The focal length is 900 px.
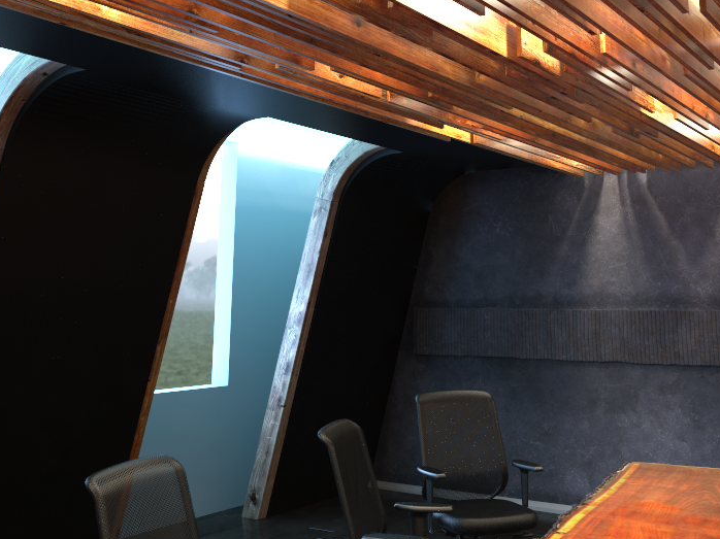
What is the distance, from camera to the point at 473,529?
18.2 ft

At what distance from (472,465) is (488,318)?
9.41 feet

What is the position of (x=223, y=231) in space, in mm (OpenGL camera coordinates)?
(-1293, 365, -8694)

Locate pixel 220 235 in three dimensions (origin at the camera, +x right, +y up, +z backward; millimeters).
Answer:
(-1324, 327, -8714)

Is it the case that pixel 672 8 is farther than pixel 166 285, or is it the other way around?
pixel 166 285

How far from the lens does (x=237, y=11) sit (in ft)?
11.5

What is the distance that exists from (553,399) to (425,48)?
492cm

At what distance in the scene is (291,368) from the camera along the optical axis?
8.06 metres

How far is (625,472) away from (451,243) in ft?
12.4

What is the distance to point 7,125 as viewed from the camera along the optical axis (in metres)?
5.20

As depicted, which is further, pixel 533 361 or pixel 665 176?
pixel 533 361

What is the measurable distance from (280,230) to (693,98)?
4.83 meters

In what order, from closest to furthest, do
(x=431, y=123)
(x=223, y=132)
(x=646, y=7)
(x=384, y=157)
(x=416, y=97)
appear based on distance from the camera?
(x=646, y=7)
(x=416, y=97)
(x=431, y=123)
(x=223, y=132)
(x=384, y=157)

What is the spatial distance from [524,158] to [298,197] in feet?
9.95

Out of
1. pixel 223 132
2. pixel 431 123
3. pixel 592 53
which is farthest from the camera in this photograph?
pixel 223 132

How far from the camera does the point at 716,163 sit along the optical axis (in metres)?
7.64

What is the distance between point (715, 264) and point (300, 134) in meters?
4.26

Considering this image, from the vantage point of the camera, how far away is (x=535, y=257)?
8.57m

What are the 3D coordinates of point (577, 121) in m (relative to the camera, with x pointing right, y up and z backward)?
(1.41, 0.95, -5.75)

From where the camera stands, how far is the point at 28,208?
5.47 meters

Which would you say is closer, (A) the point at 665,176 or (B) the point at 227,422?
(A) the point at 665,176

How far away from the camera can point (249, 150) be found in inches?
346

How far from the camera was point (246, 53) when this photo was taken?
13.4 feet
